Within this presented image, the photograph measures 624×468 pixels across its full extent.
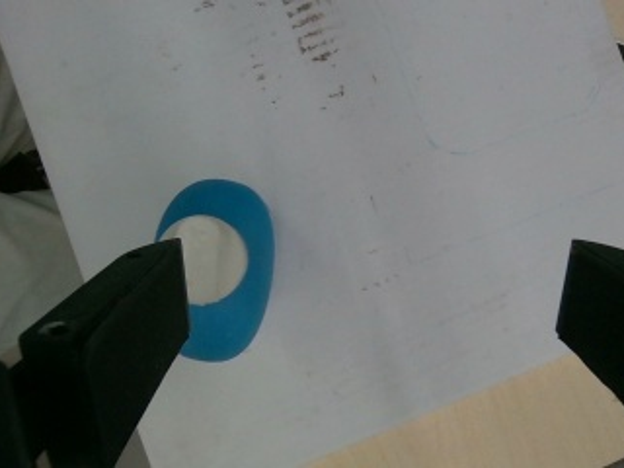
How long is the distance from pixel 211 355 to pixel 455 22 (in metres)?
0.340

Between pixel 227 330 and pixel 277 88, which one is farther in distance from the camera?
pixel 277 88

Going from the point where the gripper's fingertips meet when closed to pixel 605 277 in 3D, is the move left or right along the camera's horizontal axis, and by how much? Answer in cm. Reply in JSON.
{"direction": "right", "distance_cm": 4.4}

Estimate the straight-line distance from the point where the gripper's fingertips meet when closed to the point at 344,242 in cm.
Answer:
24.1

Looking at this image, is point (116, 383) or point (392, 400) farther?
point (392, 400)

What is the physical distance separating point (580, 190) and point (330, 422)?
297 millimetres

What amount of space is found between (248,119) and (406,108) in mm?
134

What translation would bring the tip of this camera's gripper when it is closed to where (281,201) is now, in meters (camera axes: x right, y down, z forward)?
(-0.039, -0.033, 0.238)

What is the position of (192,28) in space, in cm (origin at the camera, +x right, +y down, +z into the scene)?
(-9.8, -16.8, 35.0)

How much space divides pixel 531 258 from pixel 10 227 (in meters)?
0.520

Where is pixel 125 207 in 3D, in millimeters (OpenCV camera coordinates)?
(-147, -21, 343)

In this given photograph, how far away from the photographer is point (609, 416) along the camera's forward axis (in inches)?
14.39

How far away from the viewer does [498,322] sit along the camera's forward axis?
0.358 metres

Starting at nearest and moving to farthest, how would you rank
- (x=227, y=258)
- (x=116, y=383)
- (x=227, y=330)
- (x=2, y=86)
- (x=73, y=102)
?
(x=116, y=383)
(x=227, y=258)
(x=227, y=330)
(x=73, y=102)
(x=2, y=86)

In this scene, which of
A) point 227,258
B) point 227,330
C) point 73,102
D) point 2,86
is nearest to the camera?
point 227,258

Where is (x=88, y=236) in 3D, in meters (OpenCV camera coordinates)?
(-0.175, 0.002, 0.341)

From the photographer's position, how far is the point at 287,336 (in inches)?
13.67

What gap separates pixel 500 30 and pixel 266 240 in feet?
1.029

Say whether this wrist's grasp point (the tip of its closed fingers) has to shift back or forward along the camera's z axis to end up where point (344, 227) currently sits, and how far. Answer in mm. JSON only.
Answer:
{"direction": "forward", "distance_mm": 241}

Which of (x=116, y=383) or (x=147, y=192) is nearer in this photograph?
(x=116, y=383)

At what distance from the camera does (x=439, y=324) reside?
1.166ft

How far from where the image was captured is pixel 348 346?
350 mm

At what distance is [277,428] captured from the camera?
34.4cm

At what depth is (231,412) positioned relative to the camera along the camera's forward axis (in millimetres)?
343

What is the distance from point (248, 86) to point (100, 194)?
14.6 cm

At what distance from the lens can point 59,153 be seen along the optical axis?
1.121 ft

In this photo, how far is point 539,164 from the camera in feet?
1.197
